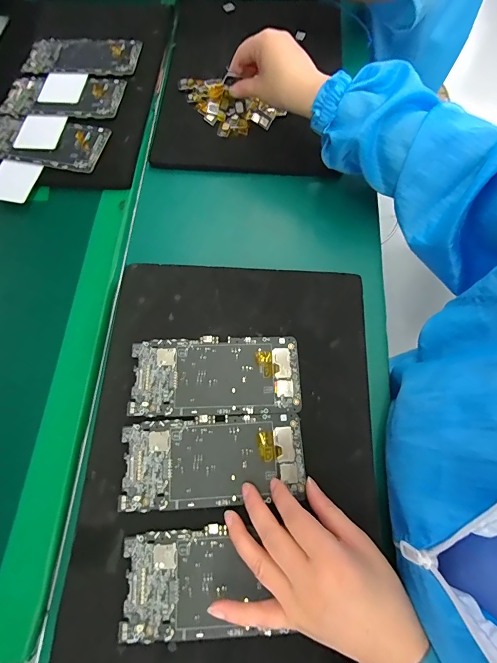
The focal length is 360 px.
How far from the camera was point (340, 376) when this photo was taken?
0.343 metres

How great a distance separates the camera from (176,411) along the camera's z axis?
32.4 centimetres

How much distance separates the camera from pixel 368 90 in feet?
1.185

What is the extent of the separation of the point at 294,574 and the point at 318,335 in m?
0.199

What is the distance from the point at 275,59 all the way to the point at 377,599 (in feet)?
1.597

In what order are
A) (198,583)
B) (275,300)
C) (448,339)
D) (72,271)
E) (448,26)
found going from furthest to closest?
(448,26) > (72,271) > (275,300) > (448,339) > (198,583)

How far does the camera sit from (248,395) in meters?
0.330

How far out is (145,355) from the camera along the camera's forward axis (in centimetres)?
34.0

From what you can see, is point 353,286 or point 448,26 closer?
point 353,286

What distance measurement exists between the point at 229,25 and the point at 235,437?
627 millimetres

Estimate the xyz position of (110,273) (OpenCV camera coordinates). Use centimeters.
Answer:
(-15.3, -6.4, 39.8)

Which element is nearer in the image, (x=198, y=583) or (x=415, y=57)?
(x=198, y=583)

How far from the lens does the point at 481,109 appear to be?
1.794m

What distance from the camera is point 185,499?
299mm

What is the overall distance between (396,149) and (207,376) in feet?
0.959

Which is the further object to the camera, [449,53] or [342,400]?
[449,53]

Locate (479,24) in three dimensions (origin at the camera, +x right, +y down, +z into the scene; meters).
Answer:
(1.041, -1.383, 1.613)

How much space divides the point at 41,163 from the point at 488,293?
49.2 centimetres

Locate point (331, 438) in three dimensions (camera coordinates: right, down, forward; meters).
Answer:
(0.074, 0.095, 0.321)

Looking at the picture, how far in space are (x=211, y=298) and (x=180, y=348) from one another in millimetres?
61

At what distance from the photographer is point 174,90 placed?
0.508 meters

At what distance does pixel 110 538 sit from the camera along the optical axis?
11.44 inches

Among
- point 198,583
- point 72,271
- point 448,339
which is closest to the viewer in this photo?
point 198,583
